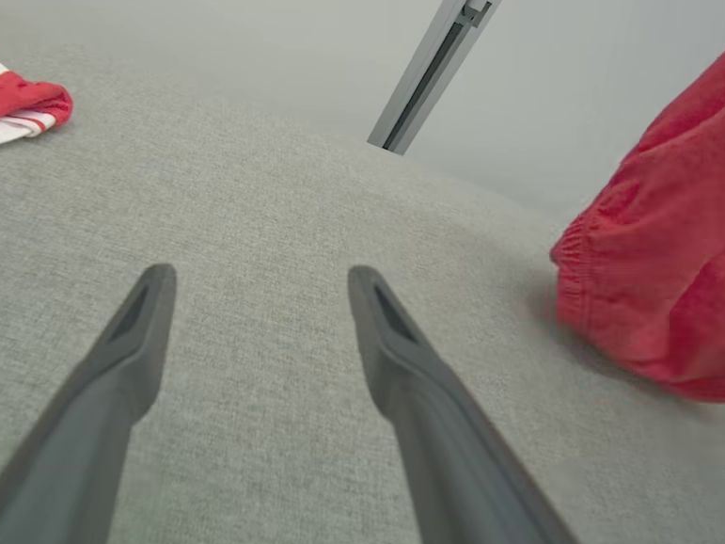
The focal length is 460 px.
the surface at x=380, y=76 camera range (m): 0.70
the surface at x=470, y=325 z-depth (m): 0.27
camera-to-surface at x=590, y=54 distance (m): 0.72
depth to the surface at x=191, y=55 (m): 0.64
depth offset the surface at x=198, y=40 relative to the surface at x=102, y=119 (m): 0.37
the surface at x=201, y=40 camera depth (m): 0.63
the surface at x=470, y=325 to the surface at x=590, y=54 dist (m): 0.63
